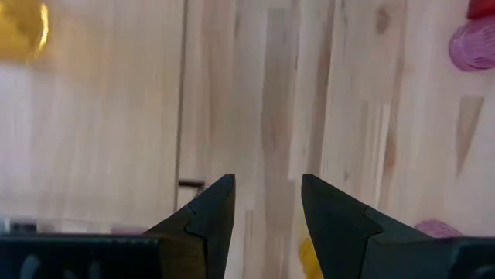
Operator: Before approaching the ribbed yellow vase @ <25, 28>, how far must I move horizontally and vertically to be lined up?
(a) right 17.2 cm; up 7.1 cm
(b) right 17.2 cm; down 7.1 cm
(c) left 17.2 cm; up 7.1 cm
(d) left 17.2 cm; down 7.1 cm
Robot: c
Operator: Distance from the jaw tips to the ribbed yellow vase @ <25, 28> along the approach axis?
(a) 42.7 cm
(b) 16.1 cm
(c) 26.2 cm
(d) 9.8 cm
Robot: d
